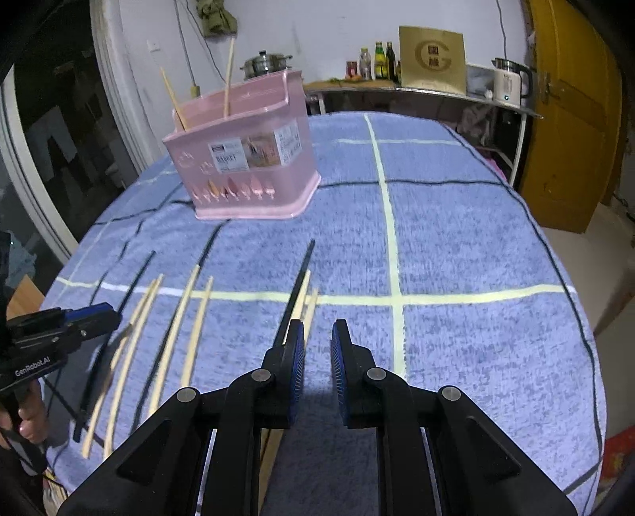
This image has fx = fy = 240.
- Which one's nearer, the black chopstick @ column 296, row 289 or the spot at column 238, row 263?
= black chopstick @ column 296, row 289
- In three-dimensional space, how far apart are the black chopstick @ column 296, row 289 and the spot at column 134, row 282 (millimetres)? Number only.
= 187
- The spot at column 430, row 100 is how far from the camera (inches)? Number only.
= 41.1
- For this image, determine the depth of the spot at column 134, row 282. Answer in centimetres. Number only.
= 21.2
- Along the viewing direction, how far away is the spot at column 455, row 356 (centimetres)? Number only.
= 12.0
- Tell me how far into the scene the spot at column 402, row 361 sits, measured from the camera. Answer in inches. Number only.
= 5.0
